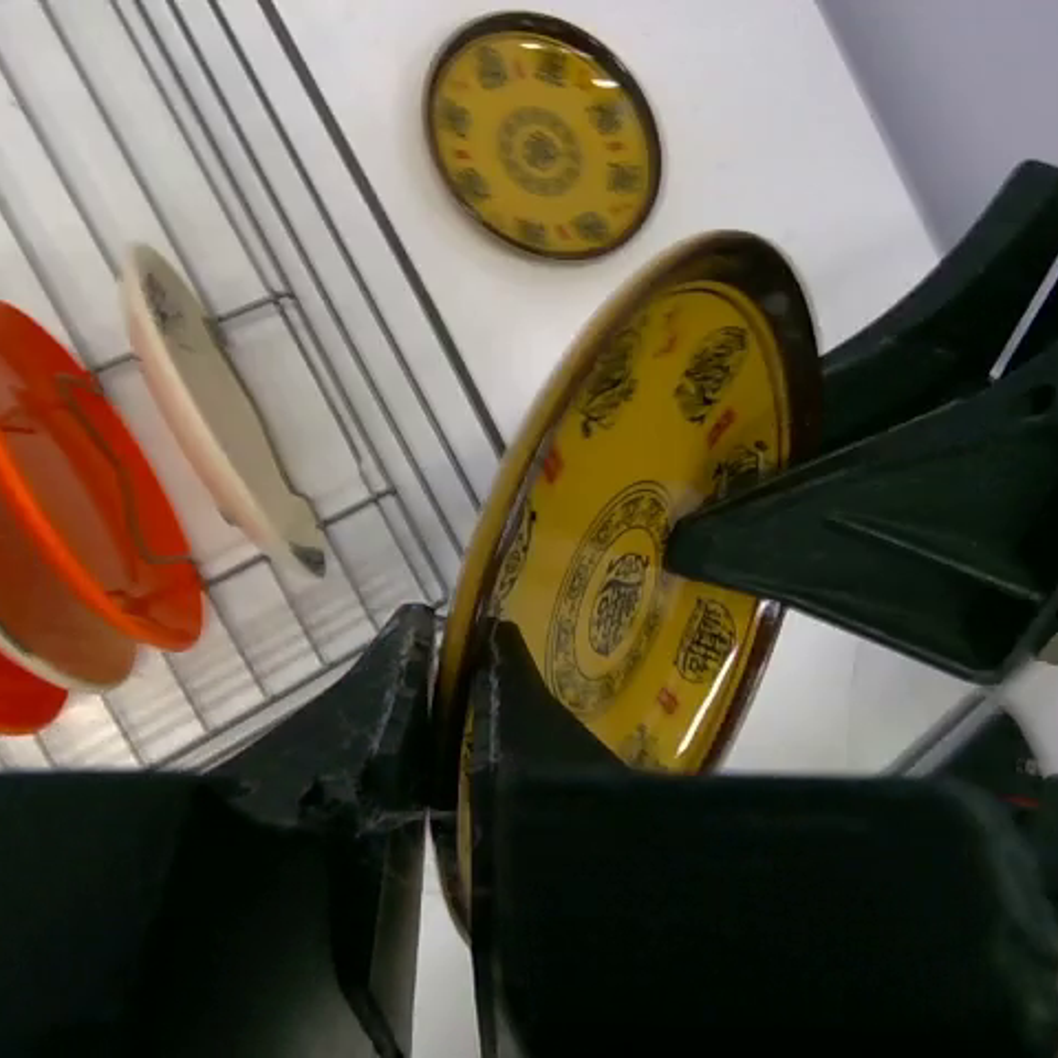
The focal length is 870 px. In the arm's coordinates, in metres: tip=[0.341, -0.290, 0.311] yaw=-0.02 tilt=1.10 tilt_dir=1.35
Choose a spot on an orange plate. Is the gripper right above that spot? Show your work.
Orange plate: at (62, 457)
Where the gripper would land: (256, 672)
Gap right in the image ≈ -0.086 m
Gap up in the image ≈ 0.079 m
Image right, in the arm's axes = (cos(yaw), sin(yaw)) = (cos(-0.02), sin(-0.02)) = (1.000, -0.020)
Image up, in the arm's axes = (-sin(yaw), cos(yaw)) = (0.020, 1.000)
Move = gap right * image right + gap up * image up = -0.086 * (1.000, -0.020) + 0.079 * (0.020, 1.000) = (-0.084, 0.081) m
New position = tip + move = (0.341, -0.290) + (-0.084, 0.081) = (0.257, -0.209) m
Distance to move = sqrt((-0.084)^2 + 0.081^2) = 0.117 m
Lined up (within 0.02 m)? 0.117 >= 0.02, so no
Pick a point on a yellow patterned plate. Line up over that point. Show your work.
Yellow patterned plate: at (543, 133)
Where the gripper would land: (256, 672)
Gap right in the image ≈ 0.143 m
Gap up in the image ≈ 0.312 m
Image right, in the arm's axes = (cos(yaw), sin(yaw)) = (cos(-0.02), sin(-0.02)) = (1.000, -0.020)
Image up, in the arm's axes = (-sin(yaw), cos(yaw)) = (0.020, 1.000)
Move = gap right * image right + gap up * image up = 0.143 * (1.000, -0.020) + 0.312 * (0.020, 1.000) = (0.149, 0.309) m
New position = tip + move = (0.341, -0.290) + (0.149, 0.309) = (0.490, 0.019) m
Distance to move = sqrt(0.149^2 + 0.309^2) = 0.343 m
Lined up to begin with (within 0.02 m)? 0.343 >= 0.02, so no
